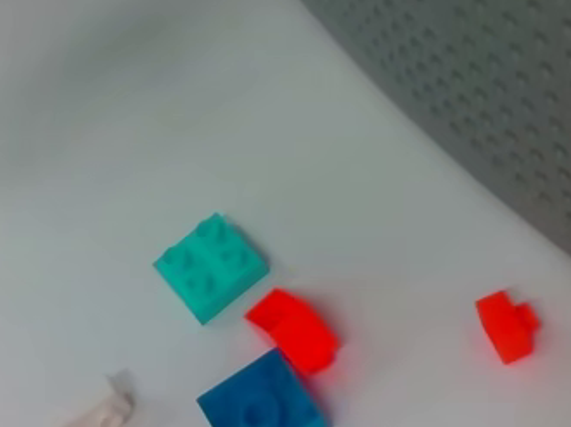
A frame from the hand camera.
Question: How far is pixel (51,315) from pixel (378,80) in cm?
Answer: 15.4 centimetres.

Question: Report the depth value at pixel (378,80). I need it in cm.
Answer: 39.6 centimetres.

Question: how much farther is pixel (336,7) compared to pixel (535,130)
I need it in cm.
Answer: 8.8 centimetres.

Question: is pixel (379,299) closer than 87 centimetres to the camera
(Y/N)
Answer: Y.

Question: Which object lies further away from the lens, pixel (497,393) or pixel (51,315)?
Answer: Pixel (51,315).

Question: Depth of pixel (45,346) from the viewer in cm?
Answer: 39.5 centimetres.

